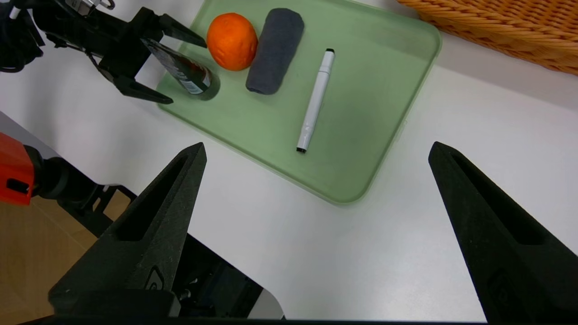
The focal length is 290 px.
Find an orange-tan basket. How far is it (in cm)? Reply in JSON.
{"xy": [526, 28], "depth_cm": 27.6}
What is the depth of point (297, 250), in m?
0.386
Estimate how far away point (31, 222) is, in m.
1.584
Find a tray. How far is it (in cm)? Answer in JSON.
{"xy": [386, 44], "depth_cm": 40.2}
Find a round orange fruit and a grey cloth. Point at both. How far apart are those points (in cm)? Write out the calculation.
Round orange fruit: pixel (231, 35), depth ≈ 39.2 cm
Grey cloth: pixel (283, 27), depth ≈ 39.9 cm
Offset across the image ≈ 7.1 cm
Depth offset = 39.9 − 39.2 = 0.7 cm
Distance = √(offset across the image² + depth offset²) = √(7.1² + 0.7²) = 7.1 cm
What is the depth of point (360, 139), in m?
0.388
